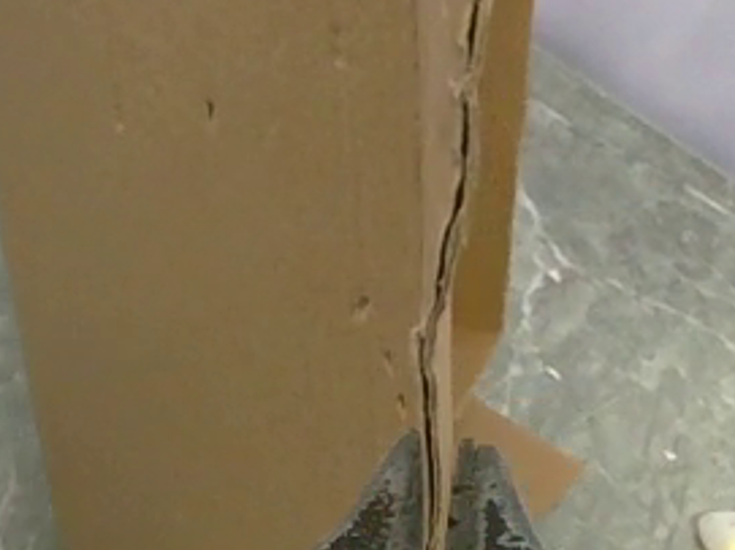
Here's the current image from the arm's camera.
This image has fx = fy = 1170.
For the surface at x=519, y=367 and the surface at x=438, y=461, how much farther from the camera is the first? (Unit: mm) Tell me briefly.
Roughly 420 millimetres farther from the camera.
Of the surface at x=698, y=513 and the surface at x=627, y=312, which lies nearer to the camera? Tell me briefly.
The surface at x=698, y=513.
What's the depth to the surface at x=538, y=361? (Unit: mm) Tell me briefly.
Depth: 558 millimetres.
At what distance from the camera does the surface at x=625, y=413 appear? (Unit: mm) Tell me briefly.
Close to 546 millimetres.
